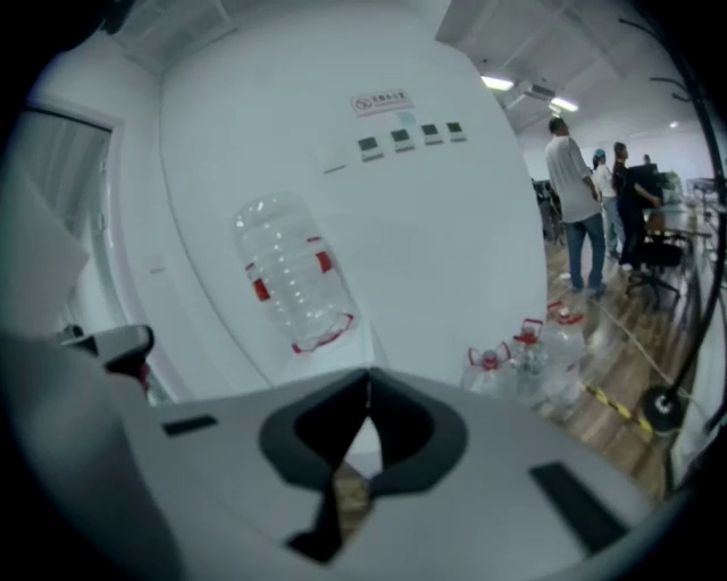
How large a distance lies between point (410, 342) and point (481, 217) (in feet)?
2.066

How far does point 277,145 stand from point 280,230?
0.471 metres

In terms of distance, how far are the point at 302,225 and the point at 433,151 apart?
1.984 ft

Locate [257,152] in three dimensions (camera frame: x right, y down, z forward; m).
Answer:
(-0.447, -0.547, 0.523)

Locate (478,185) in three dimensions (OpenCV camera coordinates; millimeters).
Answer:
(484, -437, 602)

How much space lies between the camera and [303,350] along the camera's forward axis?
46.9 cm

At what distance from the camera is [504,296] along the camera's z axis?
0.707 meters

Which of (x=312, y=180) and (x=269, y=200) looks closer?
(x=269, y=200)

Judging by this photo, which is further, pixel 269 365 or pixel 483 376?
pixel 269 365

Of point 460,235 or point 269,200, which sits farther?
point 460,235

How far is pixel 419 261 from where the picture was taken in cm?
65.9

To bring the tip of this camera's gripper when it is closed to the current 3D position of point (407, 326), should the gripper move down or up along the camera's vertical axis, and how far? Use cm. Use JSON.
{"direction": "down", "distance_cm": 11.8}

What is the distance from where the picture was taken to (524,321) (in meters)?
0.713

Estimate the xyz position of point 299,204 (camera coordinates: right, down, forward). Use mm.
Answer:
(-182, -219, 418)

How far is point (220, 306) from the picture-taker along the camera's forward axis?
2.086ft

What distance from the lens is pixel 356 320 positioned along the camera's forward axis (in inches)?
22.81

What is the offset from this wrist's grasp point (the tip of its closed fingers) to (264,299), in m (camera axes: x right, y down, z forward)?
(-0.258, -0.020, 0.296)

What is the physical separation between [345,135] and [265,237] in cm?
52.3

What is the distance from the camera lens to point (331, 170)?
22.40 inches

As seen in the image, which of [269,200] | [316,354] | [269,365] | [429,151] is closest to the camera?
[269,200]

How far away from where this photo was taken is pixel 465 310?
709mm

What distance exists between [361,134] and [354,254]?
1.589ft

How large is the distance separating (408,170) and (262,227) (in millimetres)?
557

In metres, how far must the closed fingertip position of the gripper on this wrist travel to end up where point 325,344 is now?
0.433

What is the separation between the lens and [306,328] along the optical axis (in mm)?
466

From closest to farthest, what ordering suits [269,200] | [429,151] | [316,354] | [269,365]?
[269,200], [316,354], [429,151], [269,365]

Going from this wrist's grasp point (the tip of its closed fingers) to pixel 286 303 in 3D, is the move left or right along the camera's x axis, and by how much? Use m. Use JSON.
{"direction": "left", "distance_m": 0.199}
